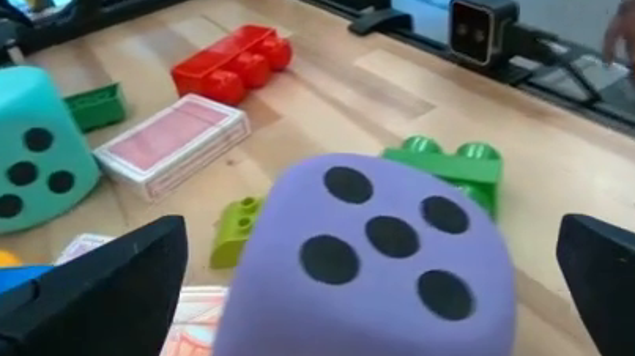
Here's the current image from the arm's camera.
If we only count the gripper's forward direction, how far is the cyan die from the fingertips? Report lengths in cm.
18.2

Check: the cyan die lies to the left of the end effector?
Yes

